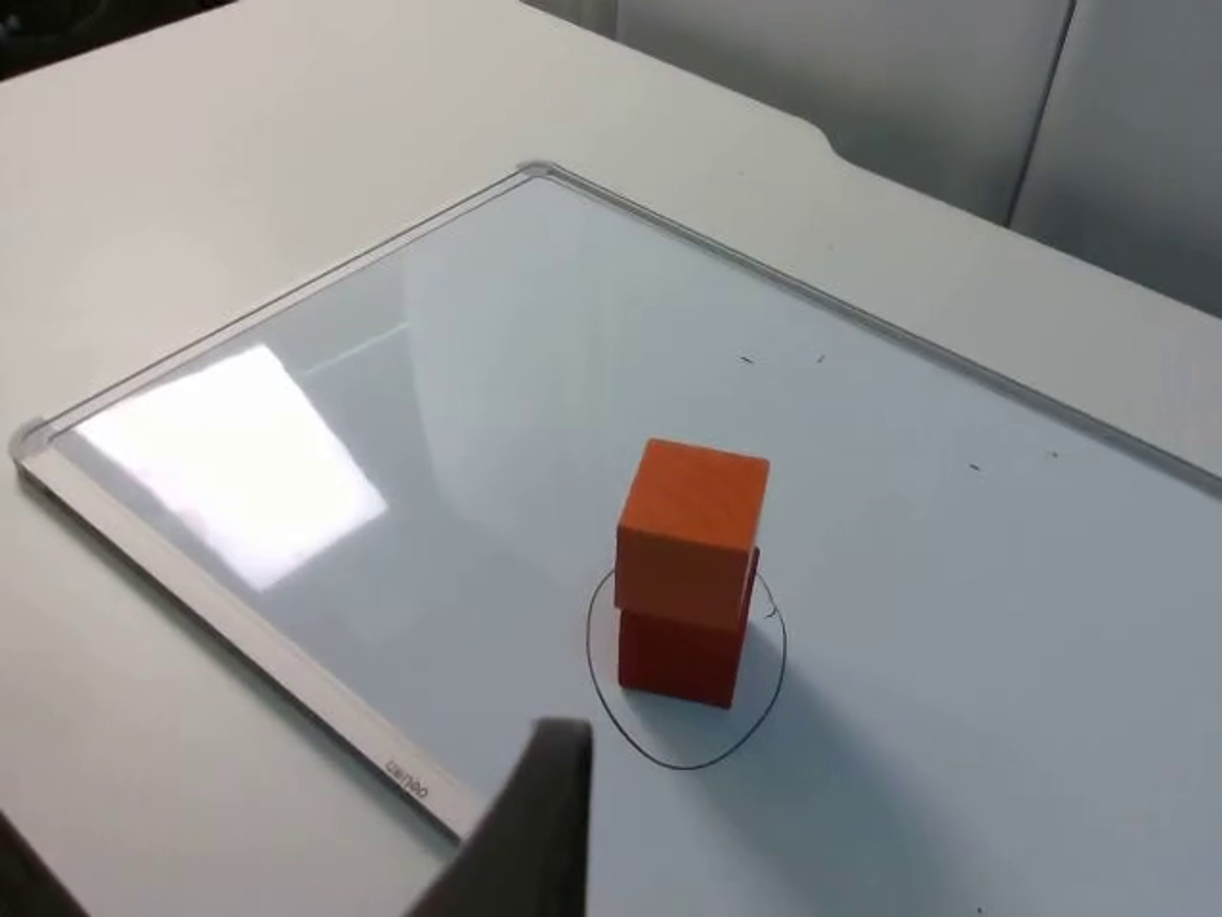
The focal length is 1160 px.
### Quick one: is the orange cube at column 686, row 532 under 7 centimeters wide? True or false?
True

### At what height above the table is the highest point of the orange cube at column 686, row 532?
Around 10.9 centimeters

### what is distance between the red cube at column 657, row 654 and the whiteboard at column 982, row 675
Around 14.7 centimeters

